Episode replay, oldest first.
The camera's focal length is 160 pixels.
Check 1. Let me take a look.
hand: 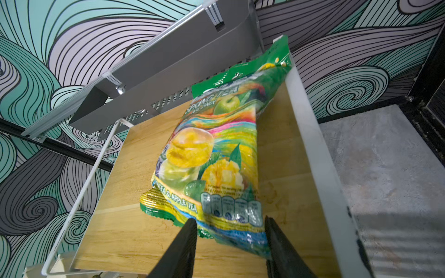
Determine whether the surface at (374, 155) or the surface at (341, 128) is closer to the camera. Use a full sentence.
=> Between the surface at (374, 155) and the surface at (341, 128), the one closer to the camera is the surface at (374, 155).
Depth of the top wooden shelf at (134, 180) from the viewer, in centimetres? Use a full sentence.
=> The top wooden shelf at (134, 180) appears at a camera distance of 20.9 centimeters.
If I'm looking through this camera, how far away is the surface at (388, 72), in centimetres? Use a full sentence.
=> The distance between the lens and the surface at (388, 72) is 38.2 centimeters.
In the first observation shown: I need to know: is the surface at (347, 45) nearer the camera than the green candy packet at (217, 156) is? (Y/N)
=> N
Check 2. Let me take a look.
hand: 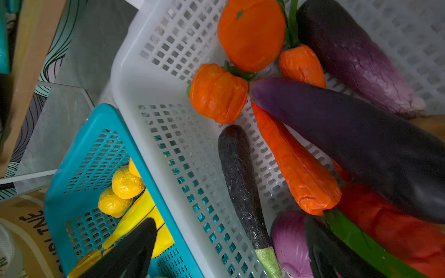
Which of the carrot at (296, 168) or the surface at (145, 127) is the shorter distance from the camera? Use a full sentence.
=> Of the carrot at (296, 168) and the surface at (145, 127), the lower depth value goes to the carrot at (296, 168).
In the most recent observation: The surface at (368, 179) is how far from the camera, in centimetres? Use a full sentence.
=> By my estimate, the surface at (368, 179) is 11.0 centimeters from the camera.
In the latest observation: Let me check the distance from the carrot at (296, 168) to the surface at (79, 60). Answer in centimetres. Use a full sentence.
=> A string stretched from the carrot at (296, 168) to the surface at (79, 60) would measure 54.0 centimeters.
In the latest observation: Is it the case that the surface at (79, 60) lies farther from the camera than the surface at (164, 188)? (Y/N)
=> Y
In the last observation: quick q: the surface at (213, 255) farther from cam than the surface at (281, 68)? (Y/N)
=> N
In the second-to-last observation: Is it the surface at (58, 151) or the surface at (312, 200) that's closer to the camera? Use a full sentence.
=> Looking at the surface at (58, 151) and the surface at (312, 200), what sits nearer the lens is the surface at (312, 200).
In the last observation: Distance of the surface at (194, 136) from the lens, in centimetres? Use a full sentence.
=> Along the camera's viewing axis, the surface at (194, 136) is 21.2 centimeters out.
